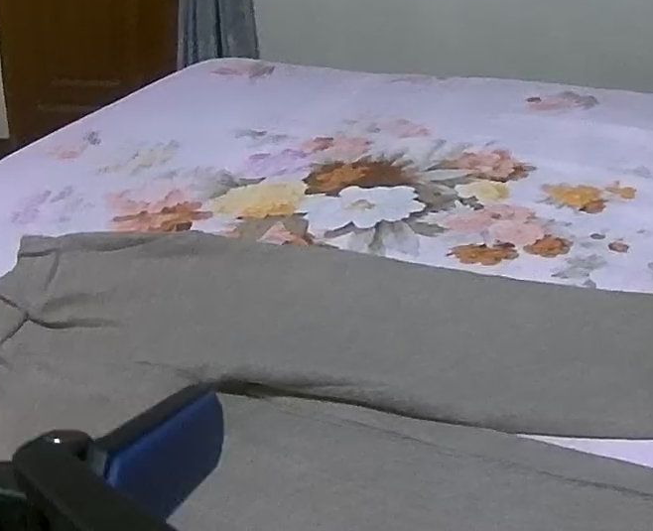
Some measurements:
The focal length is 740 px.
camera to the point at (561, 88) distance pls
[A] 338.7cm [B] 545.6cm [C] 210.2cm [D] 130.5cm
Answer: D
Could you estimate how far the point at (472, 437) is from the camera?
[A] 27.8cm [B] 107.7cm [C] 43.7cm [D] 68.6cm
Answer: C
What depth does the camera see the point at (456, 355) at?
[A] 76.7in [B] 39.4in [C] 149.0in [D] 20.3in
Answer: D
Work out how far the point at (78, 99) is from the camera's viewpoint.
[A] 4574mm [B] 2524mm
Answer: B
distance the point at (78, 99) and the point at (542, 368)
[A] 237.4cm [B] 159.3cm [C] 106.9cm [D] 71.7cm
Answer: A
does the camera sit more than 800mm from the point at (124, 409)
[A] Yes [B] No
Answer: B
